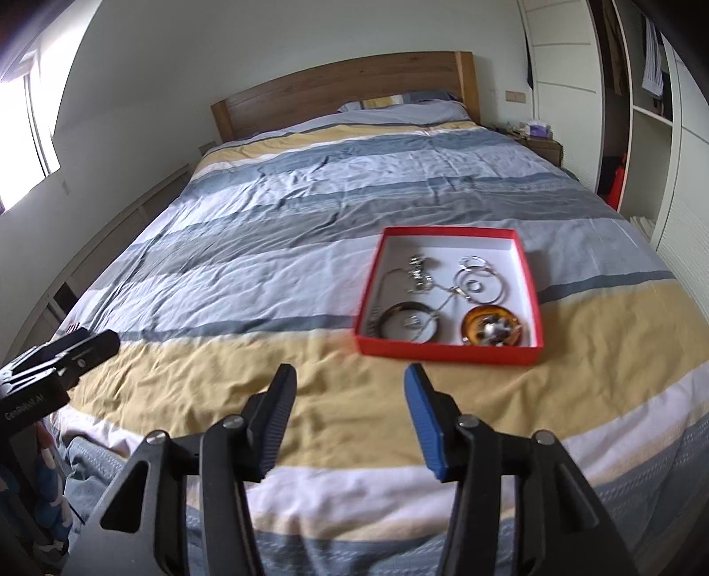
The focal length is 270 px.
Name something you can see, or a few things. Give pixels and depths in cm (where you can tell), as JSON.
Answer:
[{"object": "dark bangle", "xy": [409, 322]}, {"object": "bedside table", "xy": [543, 144], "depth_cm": 118.6}, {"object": "large silver hoop", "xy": [482, 280]}, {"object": "striped duvet", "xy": [309, 212], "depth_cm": 60.7}, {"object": "watch", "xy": [420, 270], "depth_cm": 37.9}]

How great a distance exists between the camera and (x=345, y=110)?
145.3 centimetres

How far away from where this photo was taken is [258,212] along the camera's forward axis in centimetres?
67.8

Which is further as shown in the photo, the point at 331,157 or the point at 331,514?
the point at 331,157

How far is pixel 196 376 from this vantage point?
31.4 centimetres

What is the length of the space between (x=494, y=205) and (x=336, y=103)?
1.521 m

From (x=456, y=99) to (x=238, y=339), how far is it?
1862mm

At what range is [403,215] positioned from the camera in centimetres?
51.2

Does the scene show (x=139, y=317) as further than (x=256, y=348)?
Yes

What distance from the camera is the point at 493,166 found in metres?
0.663

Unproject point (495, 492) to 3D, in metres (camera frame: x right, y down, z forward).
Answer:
(0.034, 0.045, 0.045)

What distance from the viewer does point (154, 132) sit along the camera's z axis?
1.375 meters

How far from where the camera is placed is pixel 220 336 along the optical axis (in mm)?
367

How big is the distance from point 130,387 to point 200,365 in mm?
160

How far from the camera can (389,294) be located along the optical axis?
36.4 cm

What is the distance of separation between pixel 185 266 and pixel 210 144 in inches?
70.61

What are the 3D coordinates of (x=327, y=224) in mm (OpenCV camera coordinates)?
(-48, -152, 545)

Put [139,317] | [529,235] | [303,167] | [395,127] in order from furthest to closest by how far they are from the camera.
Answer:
[395,127], [303,167], [139,317], [529,235]
